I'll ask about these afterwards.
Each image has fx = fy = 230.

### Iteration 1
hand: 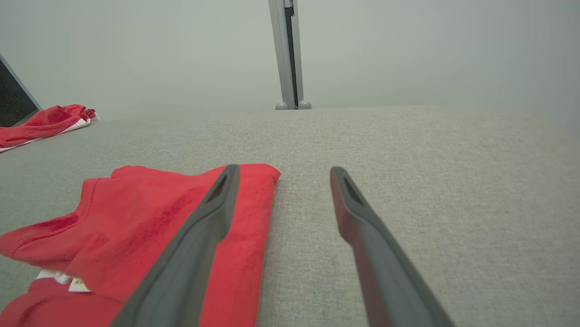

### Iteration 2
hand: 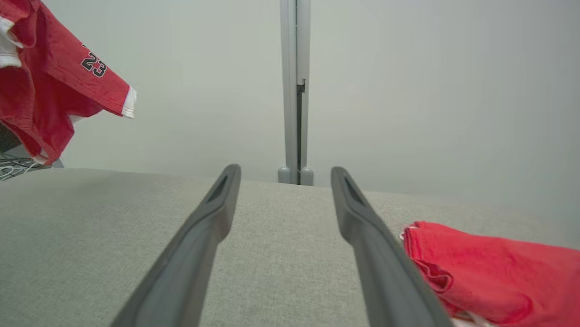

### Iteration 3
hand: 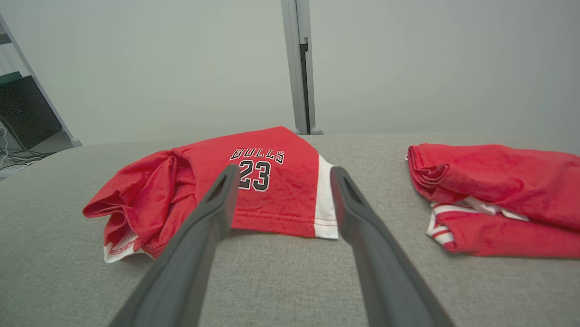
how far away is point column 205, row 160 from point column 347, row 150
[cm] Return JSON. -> {"answer_cm": 21.7}
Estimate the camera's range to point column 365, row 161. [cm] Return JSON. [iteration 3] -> {"answer_cm": 32.4}
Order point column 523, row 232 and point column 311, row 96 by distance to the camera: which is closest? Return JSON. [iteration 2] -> {"answer": "point column 523, row 232"}
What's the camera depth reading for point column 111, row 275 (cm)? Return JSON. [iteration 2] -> {"answer_cm": 24.0}
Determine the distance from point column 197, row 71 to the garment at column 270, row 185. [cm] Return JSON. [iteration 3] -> {"answer_cm": 59.9}
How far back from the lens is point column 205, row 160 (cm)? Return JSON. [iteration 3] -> {"answer_cm": 23.9}
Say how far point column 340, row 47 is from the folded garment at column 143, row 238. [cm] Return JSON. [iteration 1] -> {"answer_cm": 58.6}
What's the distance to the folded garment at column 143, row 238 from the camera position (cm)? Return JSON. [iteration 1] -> {"answer_cm": 16.5}
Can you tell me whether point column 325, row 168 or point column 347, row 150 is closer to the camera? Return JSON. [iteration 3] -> {"answer": "point column 325, row 168"}
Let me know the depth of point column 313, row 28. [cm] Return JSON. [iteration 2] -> {"answer_cm": 52.1}
